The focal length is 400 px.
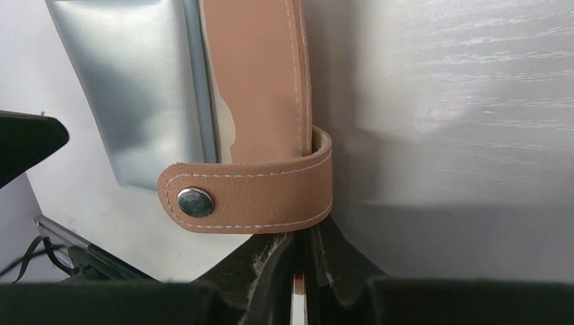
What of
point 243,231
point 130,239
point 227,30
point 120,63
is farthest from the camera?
point 130,239

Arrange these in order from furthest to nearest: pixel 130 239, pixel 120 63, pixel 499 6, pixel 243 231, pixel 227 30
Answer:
pixel 130 239 > pixel 120 63 > pixel 227 30 > pixel 243 231 > pixel 499 6

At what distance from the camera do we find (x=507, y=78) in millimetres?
89

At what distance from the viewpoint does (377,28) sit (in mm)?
110

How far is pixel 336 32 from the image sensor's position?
0.120 metres

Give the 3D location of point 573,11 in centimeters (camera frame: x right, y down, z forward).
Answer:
(5.7, -3.0, 7.7)

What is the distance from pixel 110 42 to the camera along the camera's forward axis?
0.549ft

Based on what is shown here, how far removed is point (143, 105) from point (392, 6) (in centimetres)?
11.8

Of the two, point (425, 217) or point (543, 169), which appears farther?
point (425, 217)

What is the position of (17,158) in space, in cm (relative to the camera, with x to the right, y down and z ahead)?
(-13.2, -0.2, 20.2)

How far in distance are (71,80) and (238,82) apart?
8.72 inches

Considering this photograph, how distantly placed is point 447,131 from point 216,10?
0.285ft

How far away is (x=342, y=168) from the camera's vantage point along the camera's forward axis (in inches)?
5.39

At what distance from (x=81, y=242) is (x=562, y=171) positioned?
0.487 m

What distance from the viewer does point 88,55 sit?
17.3 centimetres

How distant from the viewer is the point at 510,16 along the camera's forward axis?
3.35 inches

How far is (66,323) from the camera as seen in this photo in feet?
0.104

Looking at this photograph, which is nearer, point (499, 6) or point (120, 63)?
point (499, 6)

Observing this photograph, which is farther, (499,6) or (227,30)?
(227,30)

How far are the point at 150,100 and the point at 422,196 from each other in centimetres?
12.1

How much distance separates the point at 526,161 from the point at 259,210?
0.067 metres

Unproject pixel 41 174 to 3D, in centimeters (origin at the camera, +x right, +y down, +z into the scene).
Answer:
(-31.1, 1.5, 52.1)

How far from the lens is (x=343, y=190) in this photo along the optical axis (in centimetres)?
14.0
